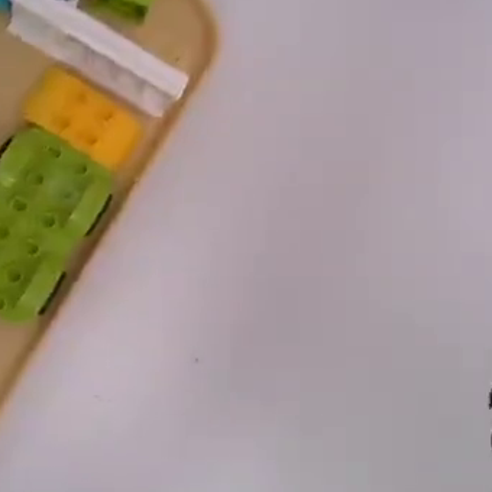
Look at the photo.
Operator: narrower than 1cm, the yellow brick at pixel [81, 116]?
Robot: Nope.
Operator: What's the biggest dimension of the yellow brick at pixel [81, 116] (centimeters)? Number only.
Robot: 6.4
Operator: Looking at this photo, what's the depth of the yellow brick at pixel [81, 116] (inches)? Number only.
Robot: 12.0
